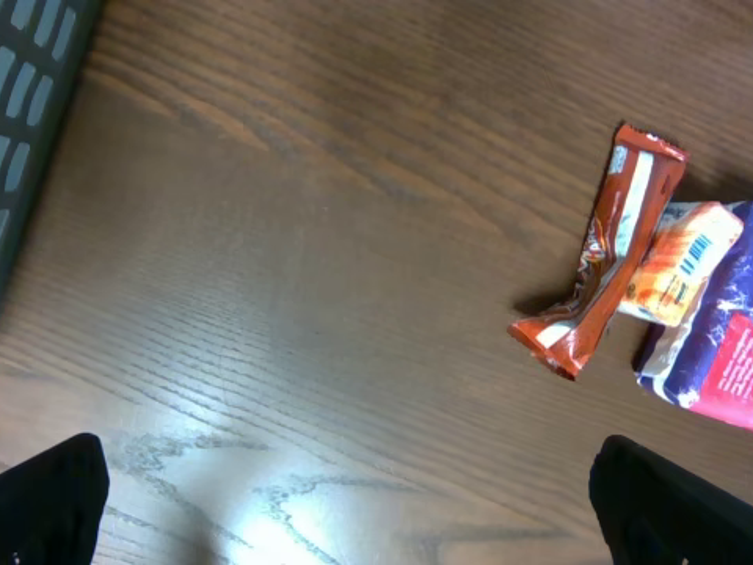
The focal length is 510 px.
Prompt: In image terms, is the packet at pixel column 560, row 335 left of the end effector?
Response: No

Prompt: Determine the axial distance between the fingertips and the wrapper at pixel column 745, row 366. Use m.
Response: 0.176 metres

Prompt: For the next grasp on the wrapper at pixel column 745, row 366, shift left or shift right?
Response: Right

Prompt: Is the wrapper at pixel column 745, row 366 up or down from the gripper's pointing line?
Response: Down

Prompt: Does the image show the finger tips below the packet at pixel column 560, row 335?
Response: Yes

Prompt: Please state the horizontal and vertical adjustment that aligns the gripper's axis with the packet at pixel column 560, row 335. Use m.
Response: Right: 0.132 metres, then down: 0.095 metres

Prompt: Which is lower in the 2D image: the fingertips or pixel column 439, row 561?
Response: Pixel column 439, row 561

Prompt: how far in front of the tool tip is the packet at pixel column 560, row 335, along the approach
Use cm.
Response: 19.8 centimetres

